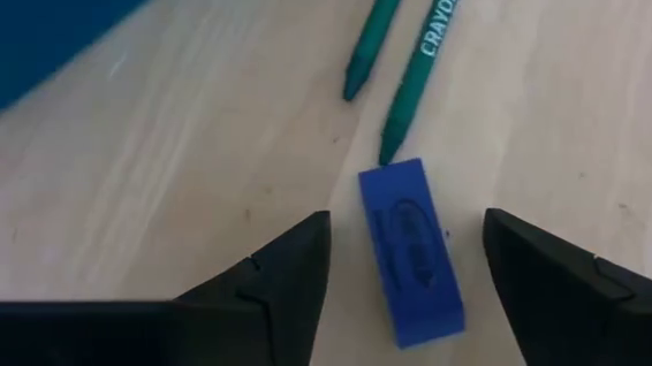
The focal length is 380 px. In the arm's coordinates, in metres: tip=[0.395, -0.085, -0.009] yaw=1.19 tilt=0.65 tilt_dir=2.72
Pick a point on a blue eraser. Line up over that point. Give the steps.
Blue eraser: at (411, 249)
Where the gripper would land: (407, 224)
Error right in the picture ≈ 0.001 m
Error up in the picture ≈ -0.007 m
Picture right, in the arm's axes = (cos(yaw), sin(yaw)) = (cos(1.19), sin(1.19)) = (0.372, 0.928)
Picture up, in the arm's axes = (-sin(yaw), cos(yaw)) = (-0.928, 0.372)
Move = error right × picture right + error up × picture up = 0.001 × (0.372, 0.928) + (-0.007) × (-0.928, 0.372) = (0.007, -0.002) m
Target = tip + move = (0.395, -0.085) + (0.007, -0.002) = (0.402, -0.087) m
Length of the move = √(0.007² + (-0.002)²) = 0.007 m
Lined up before moving (within 0.02 m)? 0.007 < 0.02, so yes
